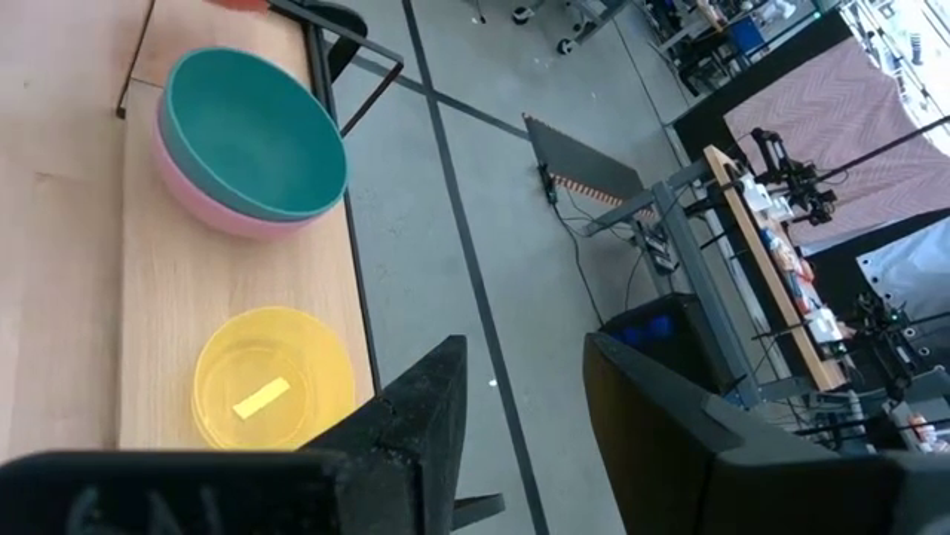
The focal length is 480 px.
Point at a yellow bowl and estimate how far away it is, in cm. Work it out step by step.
Pixel: (275, 388)
Edges: (195, 378), (352, 378)
Apparent size = 352 - 195 = 157 px
Actual size: about 11.4 cm
Distance from the camera = focal length * actual size / apparent size = 480 * 11.4 / 157 = 34.9 cm
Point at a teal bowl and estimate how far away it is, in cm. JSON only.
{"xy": [248, 128], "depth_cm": 43.5}
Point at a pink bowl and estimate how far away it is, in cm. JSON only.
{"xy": [235, 223], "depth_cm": 36.9}
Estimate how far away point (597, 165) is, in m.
3.319
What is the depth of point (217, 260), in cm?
39.6
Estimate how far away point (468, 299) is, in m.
1.925
